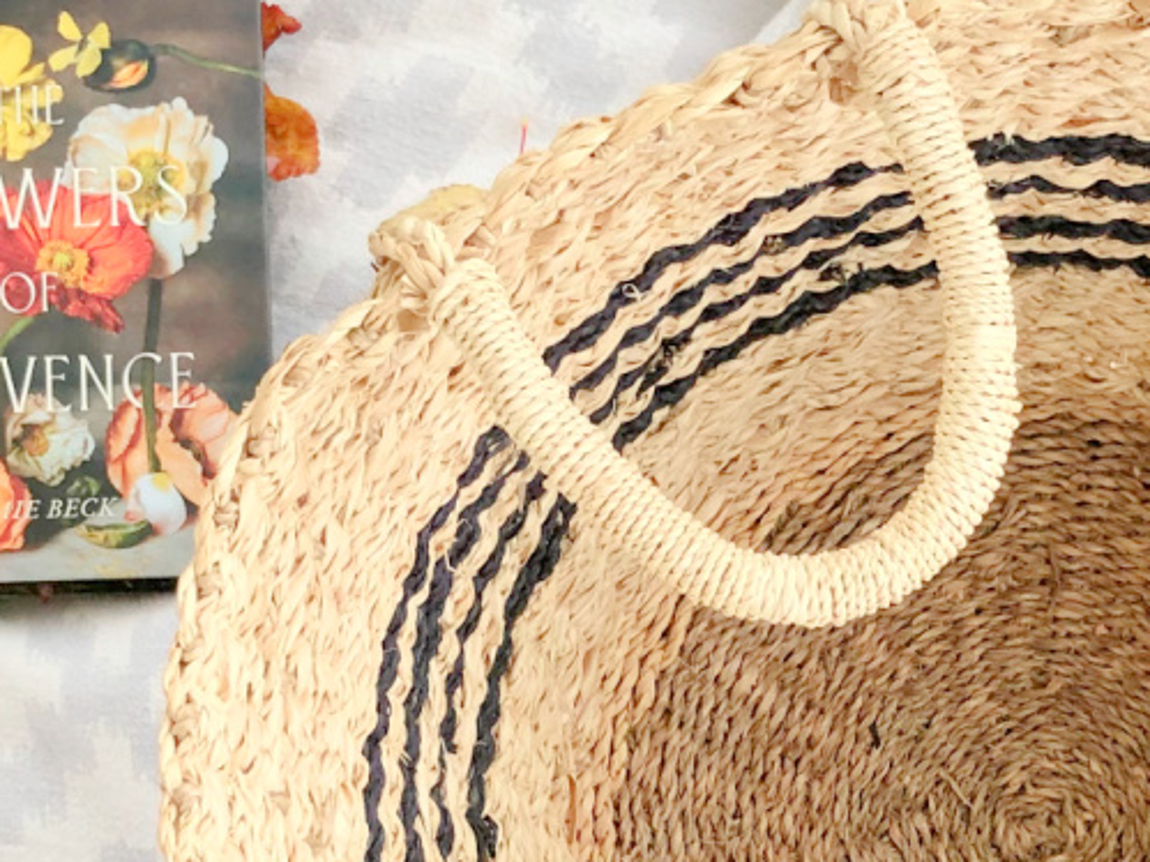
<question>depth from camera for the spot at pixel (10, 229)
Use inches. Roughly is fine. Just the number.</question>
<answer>50</answer>
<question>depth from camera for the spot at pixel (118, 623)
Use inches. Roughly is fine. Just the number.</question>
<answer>51</answer>
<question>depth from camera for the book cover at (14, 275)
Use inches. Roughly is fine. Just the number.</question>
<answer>50</answer>
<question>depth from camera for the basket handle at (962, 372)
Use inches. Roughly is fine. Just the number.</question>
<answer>39</answer>
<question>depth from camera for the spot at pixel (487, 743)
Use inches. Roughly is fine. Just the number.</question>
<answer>47</answer>
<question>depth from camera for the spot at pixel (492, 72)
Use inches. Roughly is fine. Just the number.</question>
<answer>51</answer>
